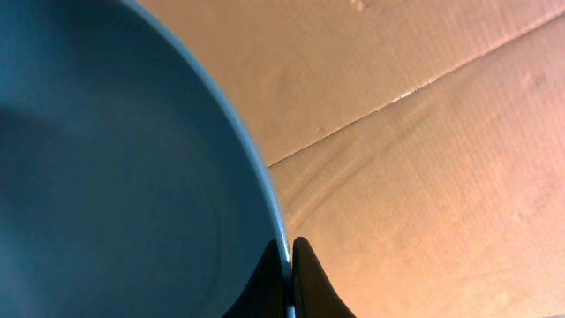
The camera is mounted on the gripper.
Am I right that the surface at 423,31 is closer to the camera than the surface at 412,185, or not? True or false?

True.

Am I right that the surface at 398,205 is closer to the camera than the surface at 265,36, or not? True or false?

False.

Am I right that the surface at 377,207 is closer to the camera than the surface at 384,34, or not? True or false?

False.

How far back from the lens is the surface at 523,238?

About 35.1 cm from the camera.

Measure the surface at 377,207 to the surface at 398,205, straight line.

I'd say 2.6 cm.

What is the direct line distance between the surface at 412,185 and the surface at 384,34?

It's about 18.0 cm.

